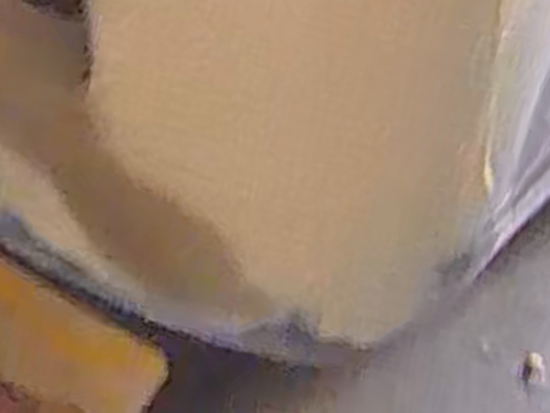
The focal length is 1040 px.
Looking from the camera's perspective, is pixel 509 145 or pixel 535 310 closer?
pixel 509 145

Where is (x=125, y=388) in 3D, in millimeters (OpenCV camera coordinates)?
(-50, 60, 350)

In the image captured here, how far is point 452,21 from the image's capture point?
0.993ft

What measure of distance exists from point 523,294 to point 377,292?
20.42 inches

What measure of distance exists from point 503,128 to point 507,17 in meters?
0.058

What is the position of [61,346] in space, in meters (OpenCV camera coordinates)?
(-0.072, 0.047, 0.353)

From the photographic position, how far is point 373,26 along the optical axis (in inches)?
12.22

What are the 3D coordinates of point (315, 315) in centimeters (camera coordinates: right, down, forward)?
(1.5, 4.1, 39.8)

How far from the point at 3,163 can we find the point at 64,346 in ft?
0.349

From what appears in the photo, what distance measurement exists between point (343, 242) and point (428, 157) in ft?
0.154

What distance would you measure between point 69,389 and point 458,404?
1.745 ft

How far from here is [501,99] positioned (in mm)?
330

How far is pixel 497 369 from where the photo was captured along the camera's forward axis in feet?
2.763

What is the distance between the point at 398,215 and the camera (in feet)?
1.167

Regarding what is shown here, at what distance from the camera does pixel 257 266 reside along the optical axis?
0.383 metres

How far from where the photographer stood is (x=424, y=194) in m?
0.349

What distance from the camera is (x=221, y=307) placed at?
1.360ft

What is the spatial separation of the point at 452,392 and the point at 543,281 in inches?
5.01

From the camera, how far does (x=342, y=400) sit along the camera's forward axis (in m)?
0.833
